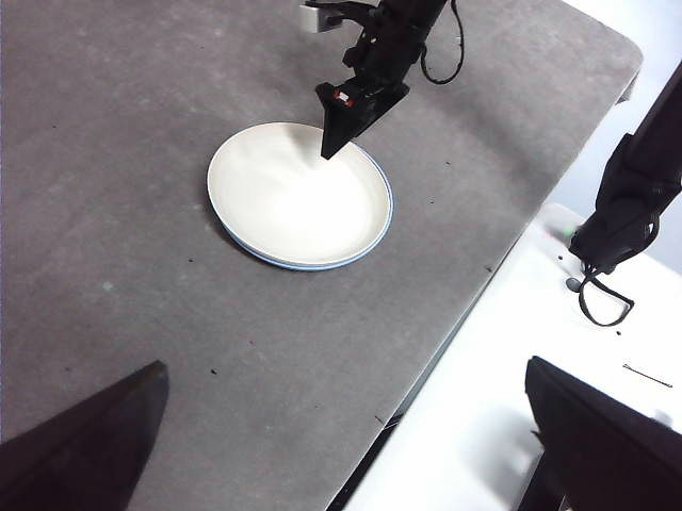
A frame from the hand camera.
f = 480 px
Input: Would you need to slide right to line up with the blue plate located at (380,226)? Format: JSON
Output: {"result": true}
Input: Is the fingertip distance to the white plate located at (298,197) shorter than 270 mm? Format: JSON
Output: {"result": false}
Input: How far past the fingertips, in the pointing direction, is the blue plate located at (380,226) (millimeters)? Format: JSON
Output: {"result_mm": 410}
